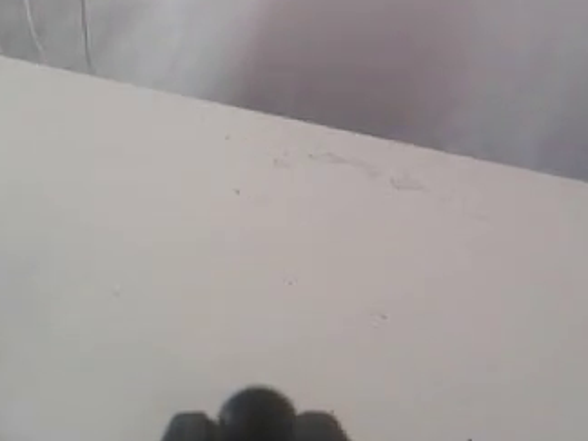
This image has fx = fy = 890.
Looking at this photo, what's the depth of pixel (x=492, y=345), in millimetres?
Roughly 445mm.
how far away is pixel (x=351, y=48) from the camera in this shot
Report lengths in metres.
Roughly 0.603m.
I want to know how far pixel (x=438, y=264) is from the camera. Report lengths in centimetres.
Roughly 48.1cm.
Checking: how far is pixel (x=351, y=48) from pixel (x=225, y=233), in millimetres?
Roughly 183mm.
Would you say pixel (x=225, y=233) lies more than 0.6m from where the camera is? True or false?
False.
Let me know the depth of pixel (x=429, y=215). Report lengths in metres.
Roughly 0.507m.
